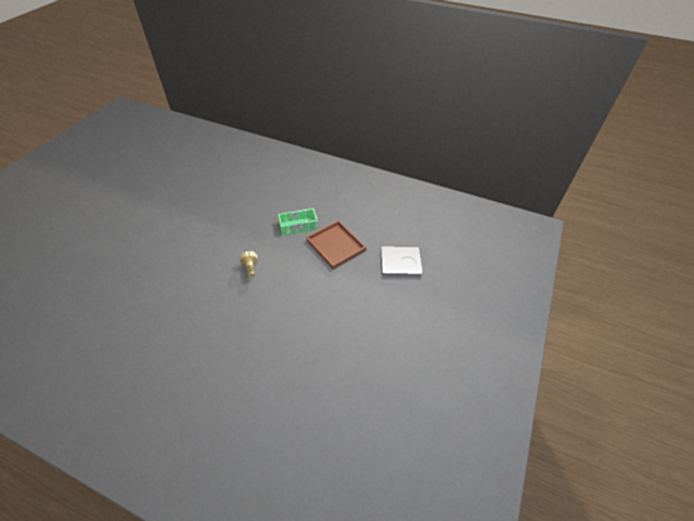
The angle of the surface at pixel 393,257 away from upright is 90 deg.
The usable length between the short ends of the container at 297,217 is 8.1cm.
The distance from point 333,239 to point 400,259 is 16.7cm.
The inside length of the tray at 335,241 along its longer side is 10.1cm.
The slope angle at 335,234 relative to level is 1 deg.
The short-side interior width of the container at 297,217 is 3.8cm.
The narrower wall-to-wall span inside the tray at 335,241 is 8.7cm.
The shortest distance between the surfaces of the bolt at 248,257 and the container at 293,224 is 9.2cm.
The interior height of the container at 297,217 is 2.8cm.
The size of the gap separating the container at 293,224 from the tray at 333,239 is 1.6cm.
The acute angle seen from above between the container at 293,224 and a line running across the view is 14 deg.
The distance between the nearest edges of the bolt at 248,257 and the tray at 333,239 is 12.1cm.
